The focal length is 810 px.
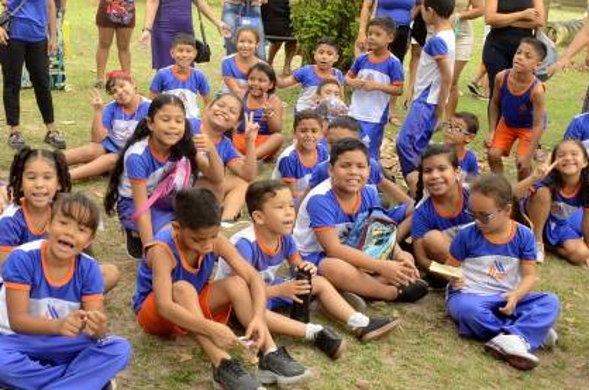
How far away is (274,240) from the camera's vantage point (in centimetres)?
382

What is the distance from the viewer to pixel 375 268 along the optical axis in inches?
165

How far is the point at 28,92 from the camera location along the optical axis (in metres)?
7.93

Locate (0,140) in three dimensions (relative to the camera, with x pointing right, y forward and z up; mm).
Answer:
(-2317, 6134, 429)

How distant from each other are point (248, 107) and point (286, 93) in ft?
10.7

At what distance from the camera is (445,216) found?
457 cm

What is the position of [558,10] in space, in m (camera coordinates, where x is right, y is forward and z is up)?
(9.09, 29.01, 6.44)

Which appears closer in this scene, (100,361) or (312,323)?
(100,361)

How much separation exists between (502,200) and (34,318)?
7.51ft

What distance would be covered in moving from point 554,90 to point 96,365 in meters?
9.38

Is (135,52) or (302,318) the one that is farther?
(135,52)

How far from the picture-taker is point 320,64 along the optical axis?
6125 mm

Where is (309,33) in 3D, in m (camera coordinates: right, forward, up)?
(0.16, 8.81, 1.77)

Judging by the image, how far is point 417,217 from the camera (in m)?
4.64

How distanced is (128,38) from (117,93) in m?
2.71

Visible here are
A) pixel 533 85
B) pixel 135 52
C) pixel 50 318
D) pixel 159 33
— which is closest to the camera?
pixel 50 318

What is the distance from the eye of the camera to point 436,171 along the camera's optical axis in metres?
4.40

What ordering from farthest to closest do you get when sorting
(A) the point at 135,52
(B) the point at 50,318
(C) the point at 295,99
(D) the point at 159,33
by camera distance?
(A) the point at 135,52 → (C) the point at 295,99 → (D) the point at 159,33 → (B) the point at 50,318

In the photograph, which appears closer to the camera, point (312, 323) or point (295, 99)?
point (312, 323)

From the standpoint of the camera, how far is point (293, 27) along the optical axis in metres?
9.00

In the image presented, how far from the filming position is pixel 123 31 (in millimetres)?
7594

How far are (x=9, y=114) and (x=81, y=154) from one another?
0.74m

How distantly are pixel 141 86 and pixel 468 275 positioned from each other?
18.0 feet
